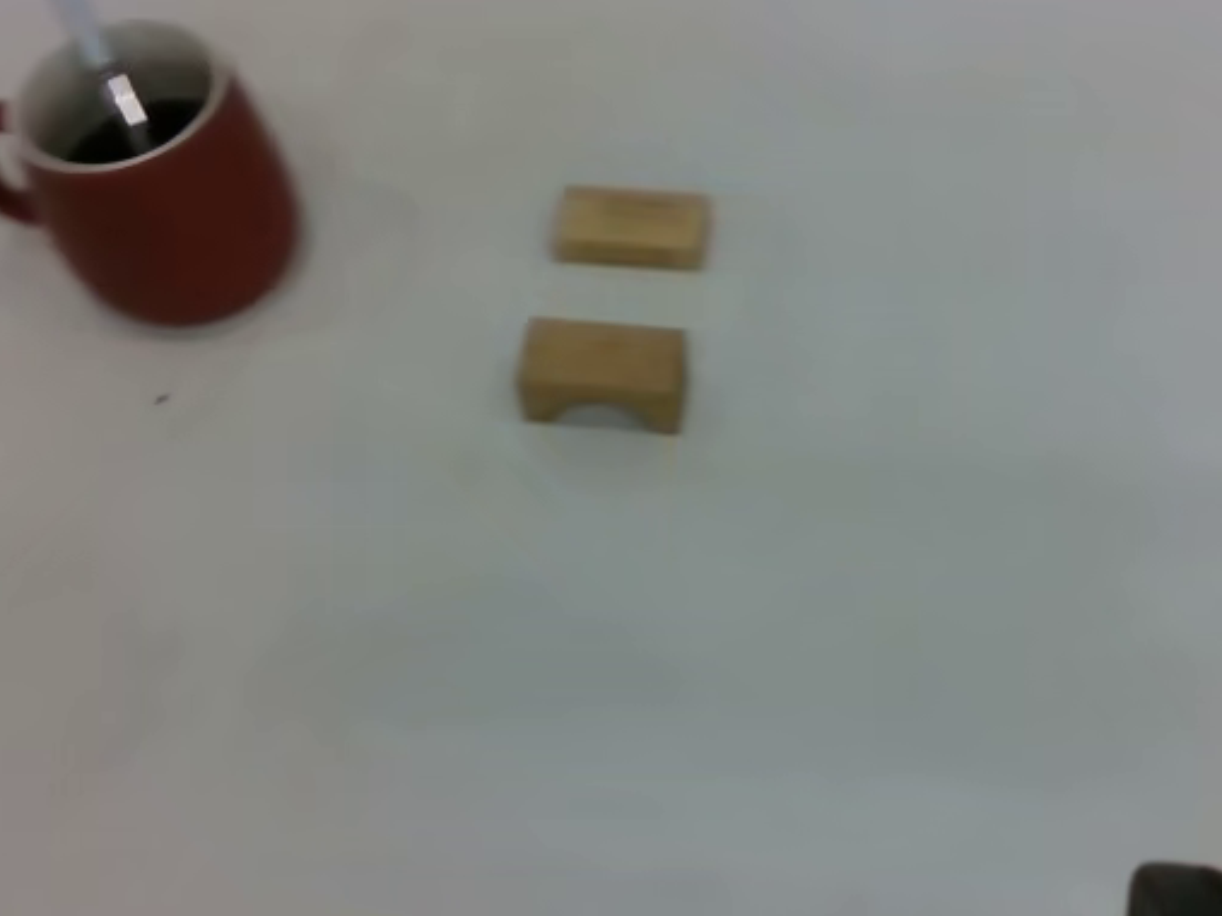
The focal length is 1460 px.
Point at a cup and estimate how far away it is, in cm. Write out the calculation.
Location: (169, 194)
Opposite edges: (51, 233), (260, 118)
Size in the image = √((260 - 51)² + (233 - 118)²) = 239 px
Physical size ≈ 8.6 cm
Distance from the camera = focal length × physical size / size in the image = 1460 × 8.6 / 239 = 52.5 cm
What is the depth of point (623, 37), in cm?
65.5
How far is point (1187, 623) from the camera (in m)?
0.513
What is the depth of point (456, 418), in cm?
55.6
